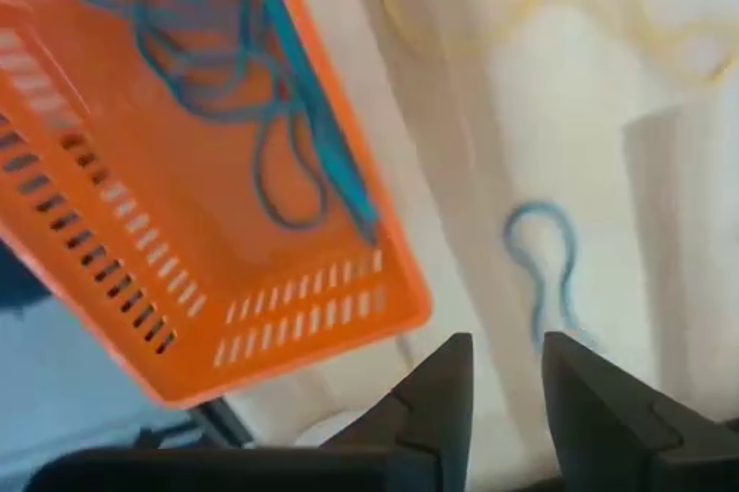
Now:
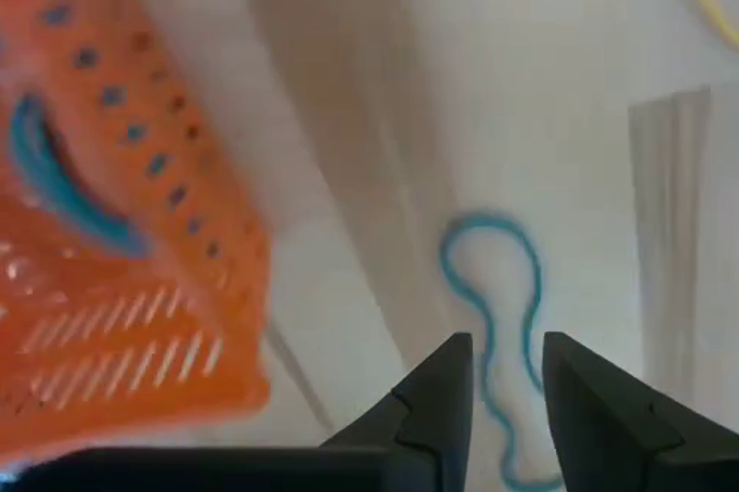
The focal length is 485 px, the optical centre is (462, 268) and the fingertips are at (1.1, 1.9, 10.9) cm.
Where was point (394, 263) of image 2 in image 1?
[473, 243]
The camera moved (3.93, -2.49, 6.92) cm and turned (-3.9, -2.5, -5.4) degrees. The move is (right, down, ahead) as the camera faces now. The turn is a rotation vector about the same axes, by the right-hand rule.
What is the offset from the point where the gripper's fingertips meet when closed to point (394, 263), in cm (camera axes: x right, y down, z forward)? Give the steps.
In image 1: (473, 243)
Lens distortion: small
With the camera's turn undone = (473, 243) rotated by (3.9, 2.5, 5.4) degrees = (498, 212)
Disparity in x = 498 − 394 = 104 px
Pixels from centre = 498 − 462 = 36 px
Depth = (focal length × move right − pixels from centre × move ahead) / disparity = (485 × 3.93 − 36 × 6.92) / 104 = (1906.05 − 249.12) / 104 = 1656.93 / 104 = 15.9 cm
Right of the camera = (x − centre x) × depth / focal length = (394 − 462) × 15.9 / 485 = -2.2 cm
Down from the camera = (y − centre y) × depth / focal length = (263 − 268) × 15.9 / 485 = -0.2 cm
Offset = (right, down, depth) − fingertips = (-2.2, -0.2, 15.9) − (1.1, 1.9, 10.9) = (-3.3, -2.1, 5.0) cm
Between the fingers? no
